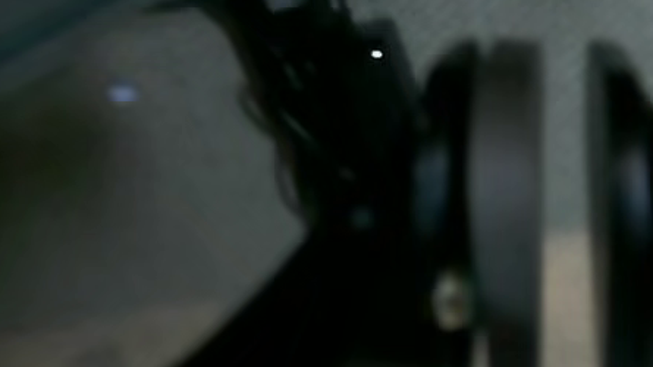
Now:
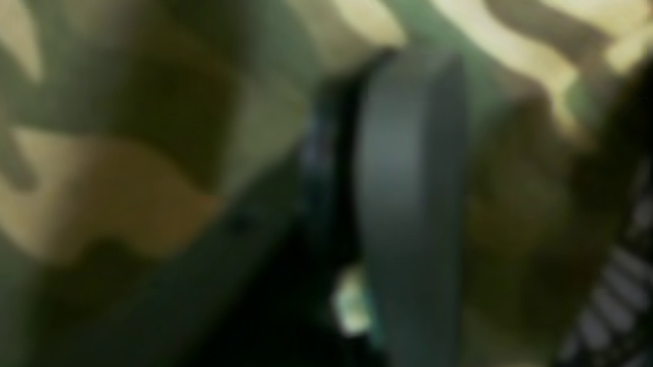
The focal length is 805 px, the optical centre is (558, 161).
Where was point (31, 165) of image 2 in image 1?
out of view
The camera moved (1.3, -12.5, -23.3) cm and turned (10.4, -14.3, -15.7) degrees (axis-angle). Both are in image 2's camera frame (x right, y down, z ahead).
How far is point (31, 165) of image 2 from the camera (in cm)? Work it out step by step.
In image 1: out of view, so can't triangulate
Estimated depth ≈ 12.4 cm
